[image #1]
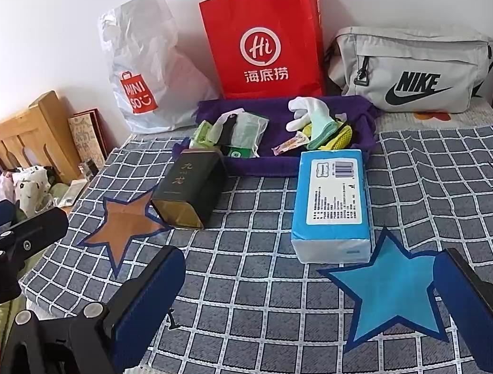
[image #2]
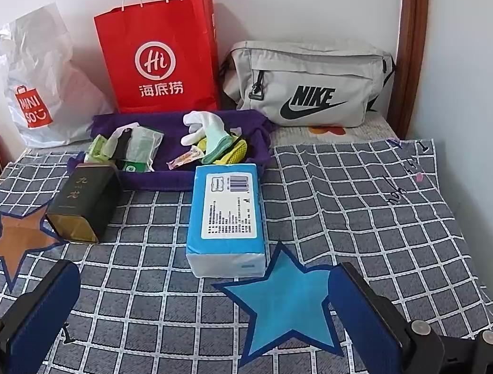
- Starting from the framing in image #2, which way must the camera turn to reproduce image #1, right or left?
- Left.
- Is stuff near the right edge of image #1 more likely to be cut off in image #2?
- No.
